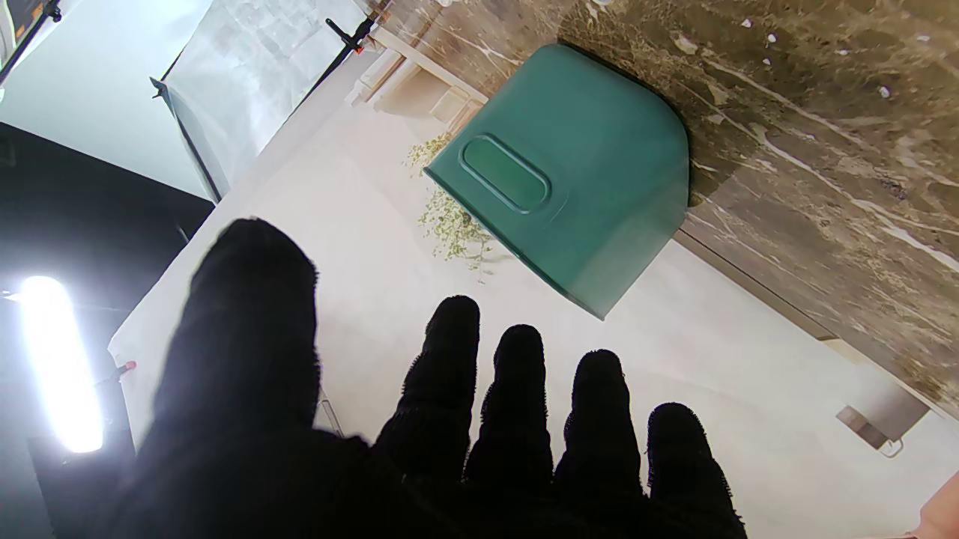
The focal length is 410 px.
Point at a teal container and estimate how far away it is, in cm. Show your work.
Pixel: (564, 165)
Endpoints: (509, 249), (650, 91)
Span in pixels = √((650 − 509)² + (249 − 91)²) = 212 px
Real span ≈ 14.3 cm
Distance = focal length × real span ÷ span in pixels = 410 × 14.3 ÷ 212 = 27.7 cm
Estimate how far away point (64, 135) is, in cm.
249.2
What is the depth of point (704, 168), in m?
0.322
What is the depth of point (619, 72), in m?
0.296
